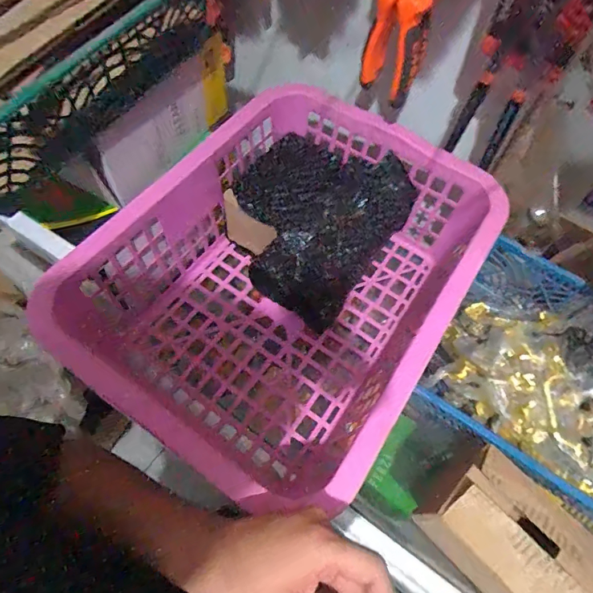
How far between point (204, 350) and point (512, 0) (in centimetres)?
43.4

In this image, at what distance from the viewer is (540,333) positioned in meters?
0.485

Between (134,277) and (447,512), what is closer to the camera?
(447,512)

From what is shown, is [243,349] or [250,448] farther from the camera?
[243,349]

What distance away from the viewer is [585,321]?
49.1 centimetres

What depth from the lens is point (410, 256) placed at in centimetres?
57.2

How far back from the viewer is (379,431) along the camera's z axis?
32.9 cm

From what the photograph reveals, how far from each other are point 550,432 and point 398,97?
372 mm

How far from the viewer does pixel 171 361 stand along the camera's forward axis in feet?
1.548

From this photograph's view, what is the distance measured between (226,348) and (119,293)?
0.428ft

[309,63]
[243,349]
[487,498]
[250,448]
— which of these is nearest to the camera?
[487,498]

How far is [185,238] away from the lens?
19.44 inches

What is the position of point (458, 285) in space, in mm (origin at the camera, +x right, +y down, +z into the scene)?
(151, -10, 394)

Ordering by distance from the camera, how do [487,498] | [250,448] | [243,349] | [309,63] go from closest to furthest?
1. [487,498]
2. [250,448]
3. [243,349]
4. [309,63]

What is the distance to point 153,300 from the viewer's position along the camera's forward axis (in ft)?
1.622

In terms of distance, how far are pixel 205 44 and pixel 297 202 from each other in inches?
7.25

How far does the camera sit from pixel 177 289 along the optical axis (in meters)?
0.516

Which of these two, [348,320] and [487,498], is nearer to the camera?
[487,498]

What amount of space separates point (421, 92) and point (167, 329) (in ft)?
1.337

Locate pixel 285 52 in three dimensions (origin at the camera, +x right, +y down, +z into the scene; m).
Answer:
(-0.015, -0.339, 0.585)

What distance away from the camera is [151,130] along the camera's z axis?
0.398m

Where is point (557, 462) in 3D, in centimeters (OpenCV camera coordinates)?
(26.1, 16.6, 42.2)

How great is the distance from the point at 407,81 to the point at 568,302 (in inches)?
12.34
